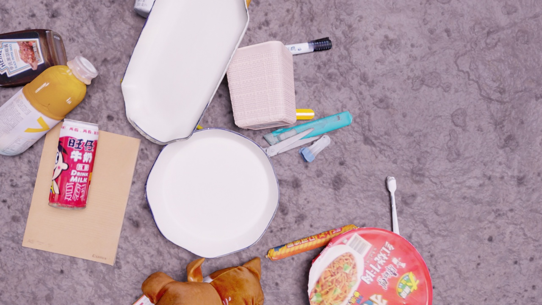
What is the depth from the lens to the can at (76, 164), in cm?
59.6
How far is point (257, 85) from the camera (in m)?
0.54
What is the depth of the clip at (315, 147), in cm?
64.3
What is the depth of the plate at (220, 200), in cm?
61.3
